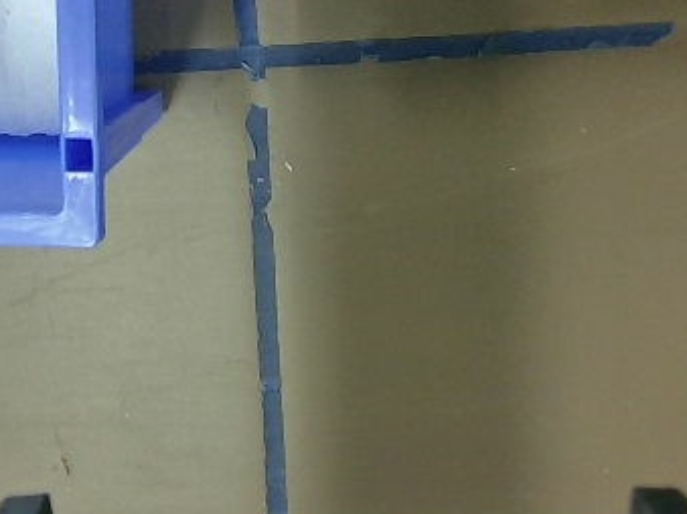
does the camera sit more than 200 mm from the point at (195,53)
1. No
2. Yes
2
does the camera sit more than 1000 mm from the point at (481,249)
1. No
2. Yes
1
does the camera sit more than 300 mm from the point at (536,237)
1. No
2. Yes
2
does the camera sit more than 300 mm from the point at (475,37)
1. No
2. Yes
2
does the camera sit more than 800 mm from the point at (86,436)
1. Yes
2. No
2
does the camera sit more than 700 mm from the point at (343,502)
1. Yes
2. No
2
